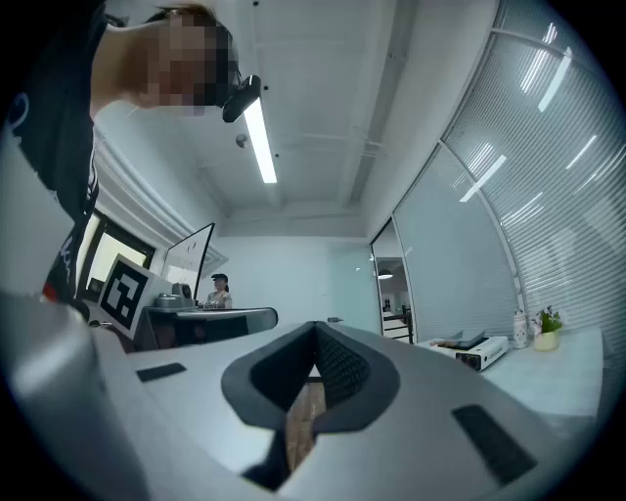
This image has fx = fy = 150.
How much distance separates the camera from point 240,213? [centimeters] Roughly 333.1 centimeters.
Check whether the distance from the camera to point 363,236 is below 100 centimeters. no
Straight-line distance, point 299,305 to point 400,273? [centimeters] It's about 238.7 centimeters.
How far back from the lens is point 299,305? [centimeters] 243.6 centimeters.
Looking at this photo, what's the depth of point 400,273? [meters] I'd estimate 3.136 meters.
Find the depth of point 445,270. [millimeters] Roughly 1012 millimeters.
